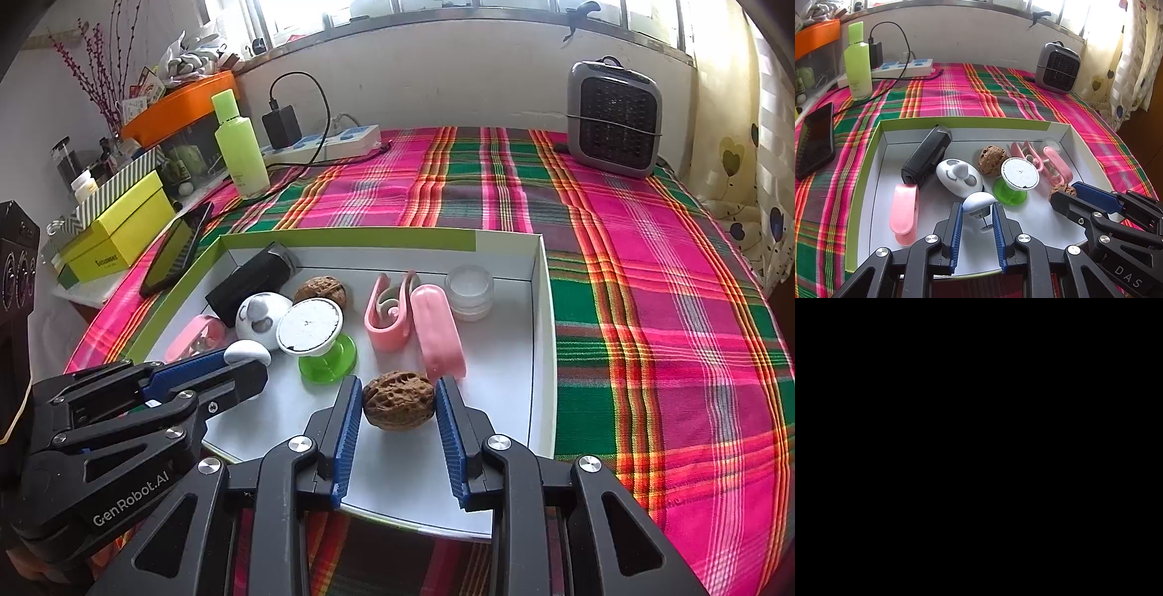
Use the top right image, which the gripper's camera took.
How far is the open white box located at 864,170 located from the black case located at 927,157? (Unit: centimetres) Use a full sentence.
The segment joining the open white box located at 864,170 and the black case located at 927,157 has a length of 5.6 centimeters.

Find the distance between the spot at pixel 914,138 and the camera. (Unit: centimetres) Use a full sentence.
From the viewpoint of this photo, the spot at pixel 914,138 is 17.6 centimeters away.

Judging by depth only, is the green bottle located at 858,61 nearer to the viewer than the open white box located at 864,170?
Nope.

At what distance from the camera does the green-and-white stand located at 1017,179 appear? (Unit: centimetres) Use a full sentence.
The green-and-white stand located at 1017,179 has a depth from the camera of 12.6 centimeters.

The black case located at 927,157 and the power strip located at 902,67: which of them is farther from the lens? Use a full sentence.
Between the black case located at 927,157 and the power strip located at 902,67, the more distant from the lens is the power strip.

